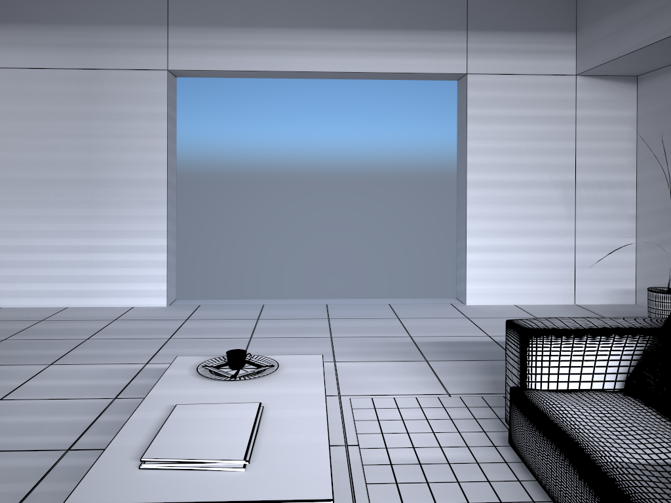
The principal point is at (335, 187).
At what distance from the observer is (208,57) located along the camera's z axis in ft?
17.8

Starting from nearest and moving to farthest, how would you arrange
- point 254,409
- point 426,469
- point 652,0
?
point 254,409 < point 426,469 < point 652,0

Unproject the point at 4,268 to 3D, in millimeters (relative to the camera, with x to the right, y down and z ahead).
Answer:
(-3071, 756, 5355)

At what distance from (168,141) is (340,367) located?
2864 mm

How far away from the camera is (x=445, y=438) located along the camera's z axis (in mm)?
2621

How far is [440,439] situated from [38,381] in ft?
7.64

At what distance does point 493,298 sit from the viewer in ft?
18.2

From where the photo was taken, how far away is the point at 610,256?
221 inches

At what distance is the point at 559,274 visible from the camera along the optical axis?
18.3ft

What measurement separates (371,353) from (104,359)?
1.77 m

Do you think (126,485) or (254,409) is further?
(254,409)

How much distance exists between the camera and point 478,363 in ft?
12.3

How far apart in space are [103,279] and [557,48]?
15.9ft

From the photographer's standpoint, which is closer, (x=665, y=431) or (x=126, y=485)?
(x=126, y=485)

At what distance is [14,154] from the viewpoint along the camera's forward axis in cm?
535

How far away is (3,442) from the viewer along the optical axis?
2571 mm

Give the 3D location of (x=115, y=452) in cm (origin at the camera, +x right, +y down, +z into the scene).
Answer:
(-63, 76, 165)

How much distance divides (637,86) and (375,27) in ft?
8.55

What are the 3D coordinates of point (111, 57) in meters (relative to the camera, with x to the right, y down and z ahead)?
(-2.09, -1.21, 5.39)

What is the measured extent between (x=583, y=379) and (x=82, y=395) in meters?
2.54

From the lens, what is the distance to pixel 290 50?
17.9 feet

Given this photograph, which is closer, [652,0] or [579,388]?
[579,388]

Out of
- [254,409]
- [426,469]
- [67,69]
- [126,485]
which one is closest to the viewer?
[126,485]
